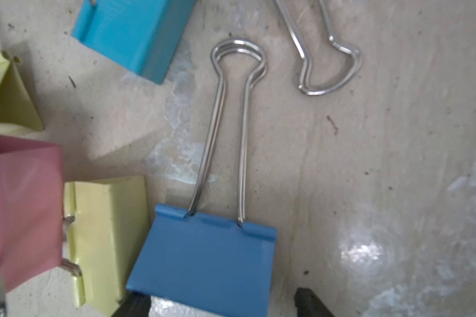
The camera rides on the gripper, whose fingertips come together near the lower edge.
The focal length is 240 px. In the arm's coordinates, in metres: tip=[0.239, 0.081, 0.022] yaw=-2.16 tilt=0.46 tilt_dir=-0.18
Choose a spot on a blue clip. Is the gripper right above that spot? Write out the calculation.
Blue clip: at (205, 259)
Where the gripper would land: (229, 288)
Offset right in the image ~ -0.006 m
Offset up in the image ~ 0.019 m
Image right, in the arm's axes = (cos(yaw), sin(yaw)) = (cos(-2.16), sin(-2.16)) = (-0.556, -0.831)
Image up, in the arm's axes = (-sin(yaw), cos(yaw)) = (0.831, -0.556)
Move = offset right * image right + offset up * image up = -0.006 * (-0.556, -0.831) + 0.019 * (0.831, -0.556) = (0.019, -0.006) m
New position = tip + move = (0.239, 0.081) + (0.019, -0.006) = (0.258, 0.075) m
Length of the move = sqrt(0.019**2 + (-0.006)**2) = 0.01992 m
Lined up (within 0.02 m)? 0.01992 < 0.02, so yes
